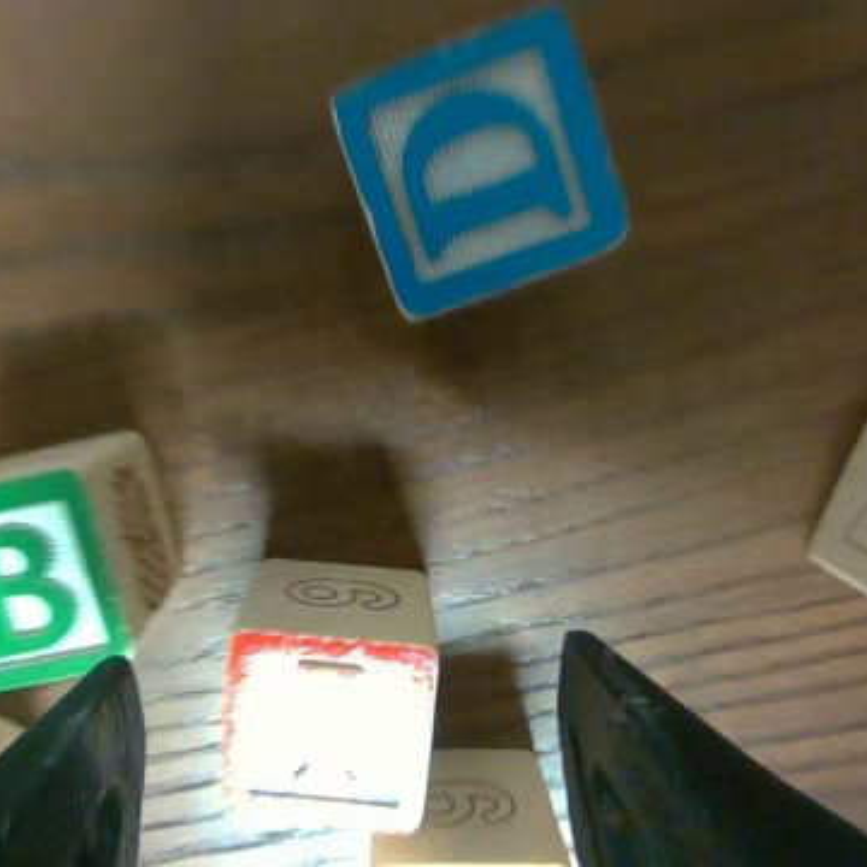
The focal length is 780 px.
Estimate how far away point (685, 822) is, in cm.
6.3
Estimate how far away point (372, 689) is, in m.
0.110
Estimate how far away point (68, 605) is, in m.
0.111
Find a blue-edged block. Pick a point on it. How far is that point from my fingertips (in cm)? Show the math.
Where the fingertips would meet: pixel (327, 716), depth: about 9.5 cm
Blue-edged block: pixel (468, 128), depth: about 9.6 cm
Ahead = object depth - fingertip depth = 9.6 - 9.5 = 0.1 cm
Right of the fingertips: about 1.7 cm
Down from the fingertips: about -7.2 cm
Straight-line distance = sqrt(ahead^2 + right^2 + down^2) = sqrt(0.1^2 + 1.7^2 + (-7.2)^2) = 7.4 cm
